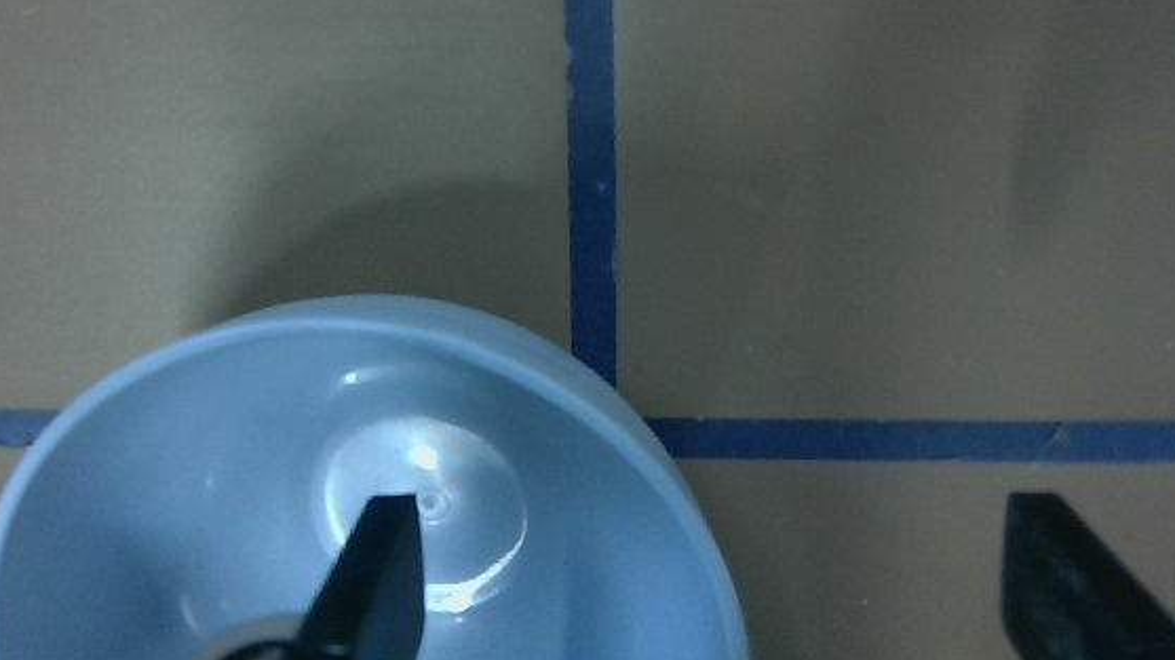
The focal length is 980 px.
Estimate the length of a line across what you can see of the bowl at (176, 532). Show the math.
True size ≈ 12.2 cm
Edges: (1, 498), (692, 498)
Apparent size = 692 - 1 = 691 px
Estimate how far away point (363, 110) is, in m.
0.209
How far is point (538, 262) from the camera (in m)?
0.215
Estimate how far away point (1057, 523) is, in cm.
13.4
